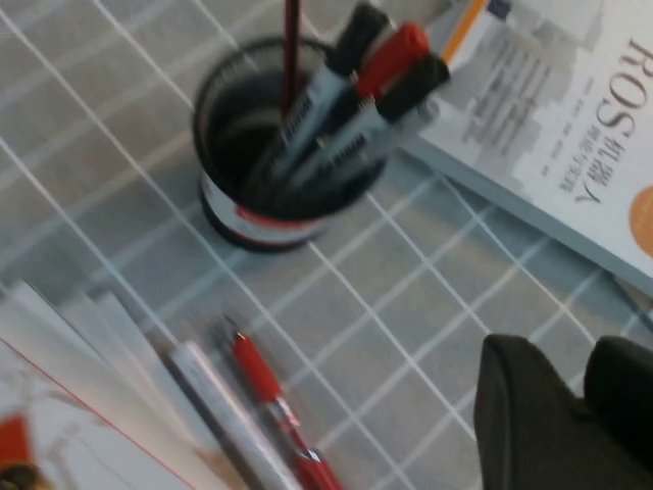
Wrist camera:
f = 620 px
The distance from the camera to the spot at 278,60 is 28.1 cm.
From the lens, the spot at 545,169 is about 37.4 cm away.
A string stretched from the spot at 278,60 to the spot at 545,169 would measure 18.4 cm.
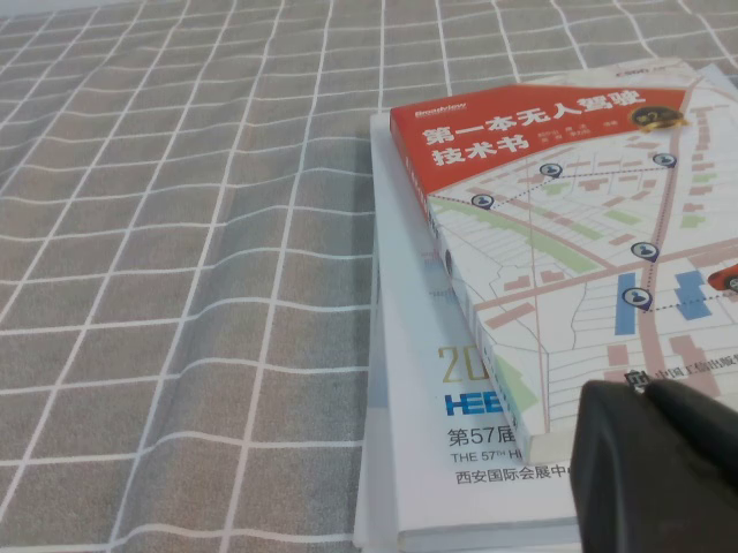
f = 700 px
The distance from the camera to the spot at 540,319 is 27.9 cm.
From the lens, the spot at 35,388 is about 32.5 cm away.
A string stretched from the spot at 31,483 to the spot at 570,23 would measure 51.0 cm.
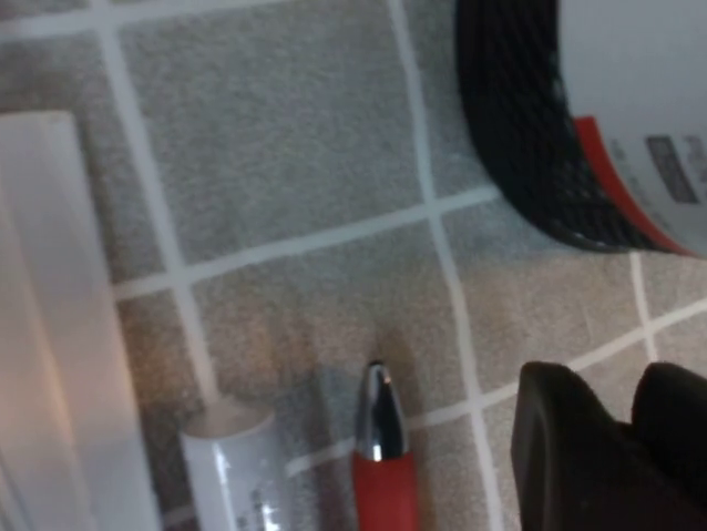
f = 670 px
The distance from the camera to the spot at 675,424 is 10.4 cm.
From the lens, the spot at 228,510 is about 10.7 cm away.
A string stretched from the spot at 478,338 to the spot at 617,94 would measure 5.6 cm.
